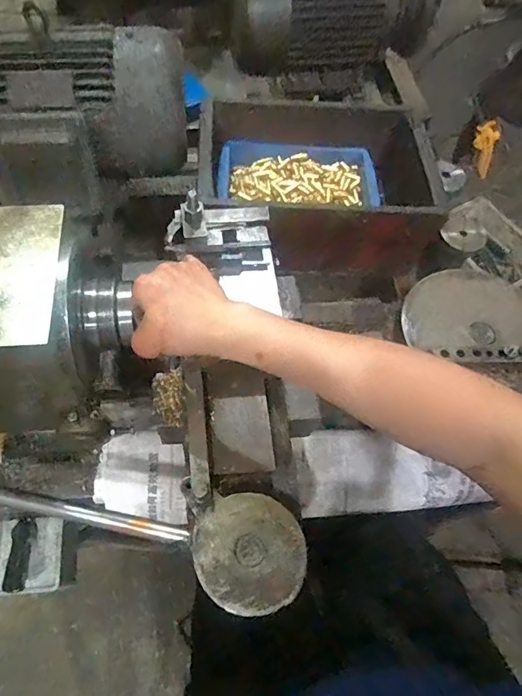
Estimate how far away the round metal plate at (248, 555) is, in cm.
41.6
